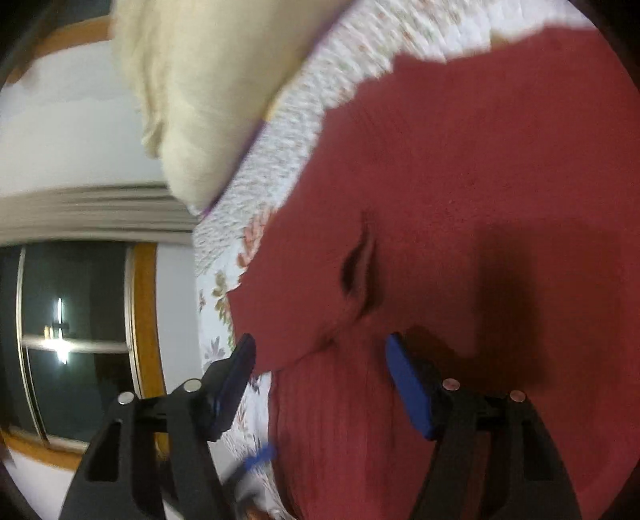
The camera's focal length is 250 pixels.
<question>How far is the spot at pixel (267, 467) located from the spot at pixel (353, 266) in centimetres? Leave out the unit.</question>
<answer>41.5</answer>
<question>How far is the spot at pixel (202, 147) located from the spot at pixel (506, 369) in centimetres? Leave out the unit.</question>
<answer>59.1</answer>
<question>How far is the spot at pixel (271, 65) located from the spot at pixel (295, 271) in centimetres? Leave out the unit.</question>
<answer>33.4</answer>
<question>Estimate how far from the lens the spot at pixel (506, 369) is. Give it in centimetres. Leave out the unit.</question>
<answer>8.6</answer>
